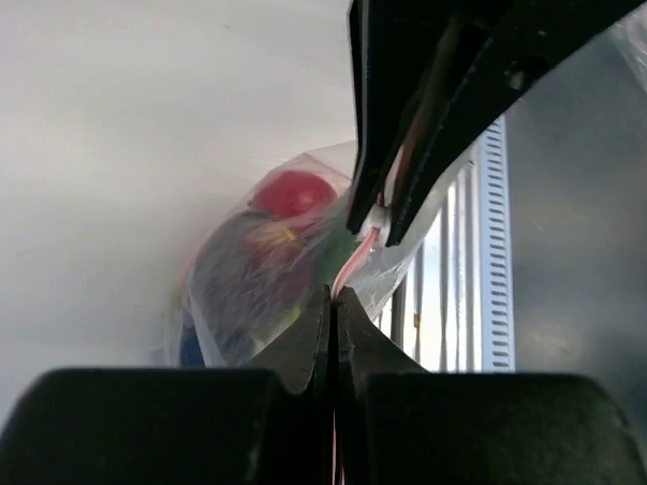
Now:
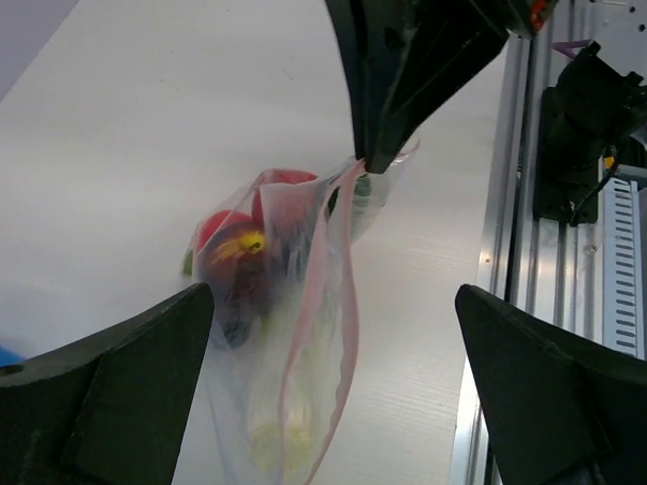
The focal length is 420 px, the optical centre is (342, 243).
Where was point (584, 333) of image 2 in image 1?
[465, 240]
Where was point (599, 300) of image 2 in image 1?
[476, 210]
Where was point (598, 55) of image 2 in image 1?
moved
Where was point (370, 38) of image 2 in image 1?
moved
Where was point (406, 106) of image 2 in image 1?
moved
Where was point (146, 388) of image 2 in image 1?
on the gripper
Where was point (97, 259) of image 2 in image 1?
out of view
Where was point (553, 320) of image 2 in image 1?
[440, 230]
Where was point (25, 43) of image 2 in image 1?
out of view
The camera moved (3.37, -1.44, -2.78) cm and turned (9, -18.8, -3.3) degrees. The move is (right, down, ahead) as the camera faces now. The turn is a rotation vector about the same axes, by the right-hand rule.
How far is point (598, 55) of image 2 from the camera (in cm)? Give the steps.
Match in image 1: it moved, so can't triangulate
Estimated depth ~ 38.8 cm
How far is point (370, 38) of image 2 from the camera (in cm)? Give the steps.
Match in image 1: it moved, so can't triangulate
Estimated depth ~ 14.4 cm
